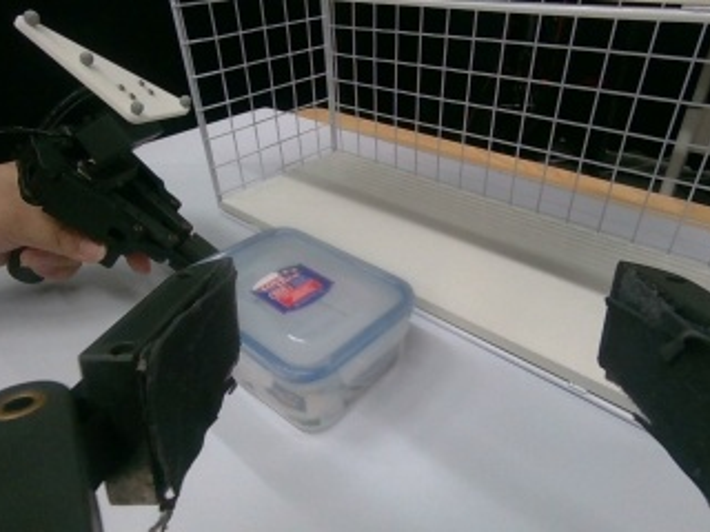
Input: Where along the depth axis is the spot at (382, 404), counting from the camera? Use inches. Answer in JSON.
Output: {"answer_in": 10.4}
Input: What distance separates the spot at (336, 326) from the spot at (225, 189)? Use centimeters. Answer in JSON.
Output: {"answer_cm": 30.8}
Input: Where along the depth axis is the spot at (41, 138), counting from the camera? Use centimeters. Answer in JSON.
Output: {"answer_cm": 27.8}
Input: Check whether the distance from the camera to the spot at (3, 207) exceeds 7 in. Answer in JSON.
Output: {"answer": true}
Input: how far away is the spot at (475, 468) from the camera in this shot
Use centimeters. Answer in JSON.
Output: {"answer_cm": 22.9}
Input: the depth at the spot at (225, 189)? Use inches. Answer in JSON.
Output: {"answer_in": 19.7}
